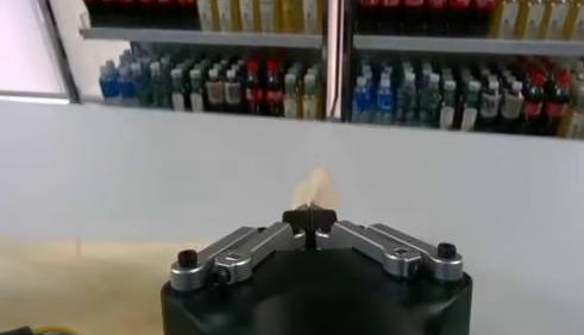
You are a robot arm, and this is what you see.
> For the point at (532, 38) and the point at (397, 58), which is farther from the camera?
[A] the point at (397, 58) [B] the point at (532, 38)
A
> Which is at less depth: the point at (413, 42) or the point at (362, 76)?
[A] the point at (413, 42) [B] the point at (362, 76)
A
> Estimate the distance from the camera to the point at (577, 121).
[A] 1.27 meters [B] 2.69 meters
A
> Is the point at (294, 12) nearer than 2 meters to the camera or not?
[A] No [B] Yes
B
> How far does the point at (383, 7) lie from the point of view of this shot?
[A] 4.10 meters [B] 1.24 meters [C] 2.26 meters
B
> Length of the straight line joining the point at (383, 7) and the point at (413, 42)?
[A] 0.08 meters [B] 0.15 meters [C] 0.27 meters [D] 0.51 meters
B
